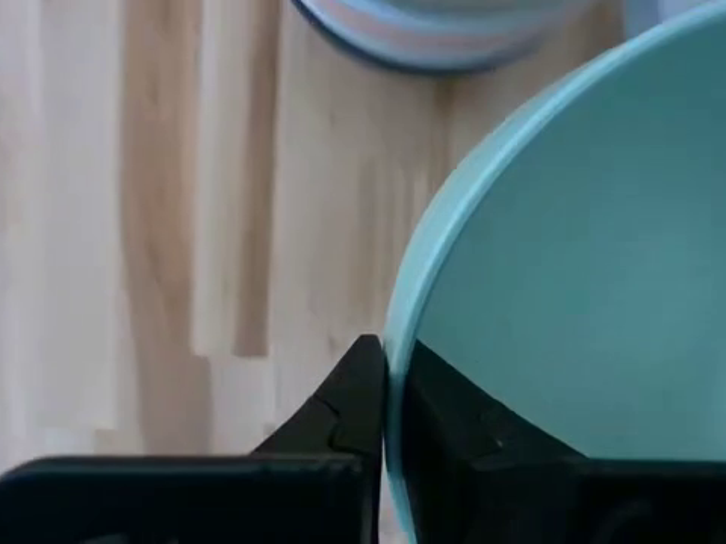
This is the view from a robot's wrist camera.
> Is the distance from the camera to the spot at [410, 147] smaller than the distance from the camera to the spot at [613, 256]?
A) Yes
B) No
B)
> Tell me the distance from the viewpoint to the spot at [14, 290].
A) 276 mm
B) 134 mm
A)
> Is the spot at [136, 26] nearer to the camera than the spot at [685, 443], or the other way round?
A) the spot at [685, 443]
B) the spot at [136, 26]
A)
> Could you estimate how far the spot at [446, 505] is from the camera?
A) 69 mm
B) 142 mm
A)
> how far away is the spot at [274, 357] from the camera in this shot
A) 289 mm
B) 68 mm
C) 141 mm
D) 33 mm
A)
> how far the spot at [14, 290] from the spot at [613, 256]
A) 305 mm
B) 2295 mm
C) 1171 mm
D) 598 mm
A)
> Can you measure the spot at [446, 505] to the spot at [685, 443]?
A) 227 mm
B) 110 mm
B)
